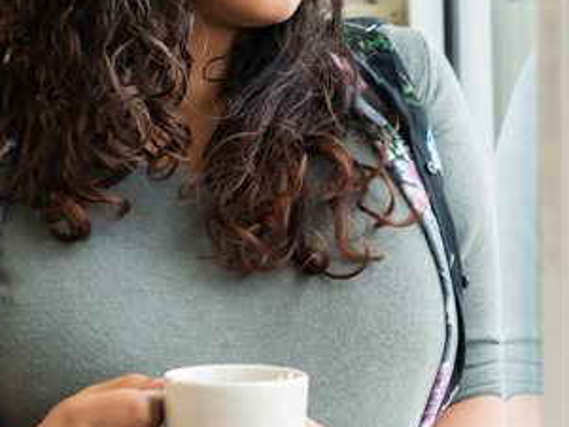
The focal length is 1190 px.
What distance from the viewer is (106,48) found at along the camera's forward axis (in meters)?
0.93

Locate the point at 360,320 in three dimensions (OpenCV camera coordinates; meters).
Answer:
(0.06, 0.08, 0.87)

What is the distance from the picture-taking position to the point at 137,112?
0.91 metres

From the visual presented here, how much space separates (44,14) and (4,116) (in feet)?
0.30

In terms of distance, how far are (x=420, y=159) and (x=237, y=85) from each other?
16cm

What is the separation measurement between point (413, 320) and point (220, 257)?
0.15 m

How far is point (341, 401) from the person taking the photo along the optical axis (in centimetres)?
86

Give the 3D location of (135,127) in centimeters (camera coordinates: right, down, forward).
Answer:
(-11, -6, 91)

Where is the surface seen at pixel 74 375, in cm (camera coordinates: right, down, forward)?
(-15, 12, 86)

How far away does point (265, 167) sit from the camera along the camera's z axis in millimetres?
914

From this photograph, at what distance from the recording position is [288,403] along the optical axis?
0.65 m

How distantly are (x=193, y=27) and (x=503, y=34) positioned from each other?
0.55 meters

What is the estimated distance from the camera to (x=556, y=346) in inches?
24.8

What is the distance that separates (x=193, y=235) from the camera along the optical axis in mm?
912

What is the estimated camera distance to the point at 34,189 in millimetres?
898

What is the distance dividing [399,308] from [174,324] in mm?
166

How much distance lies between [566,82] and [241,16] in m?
0.41

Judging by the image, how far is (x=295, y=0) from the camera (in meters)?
0.93
